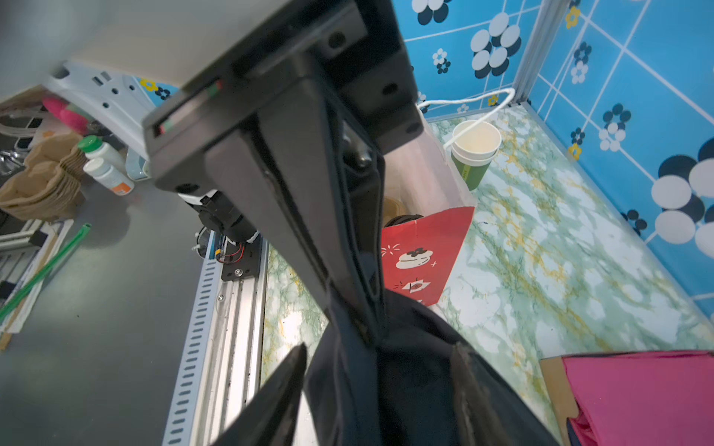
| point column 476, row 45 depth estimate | 62cm |
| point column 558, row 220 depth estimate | 51cm |
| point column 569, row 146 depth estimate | 61cm |
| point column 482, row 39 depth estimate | 61cm |
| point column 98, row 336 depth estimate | 43cm |
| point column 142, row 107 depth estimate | 31cm |
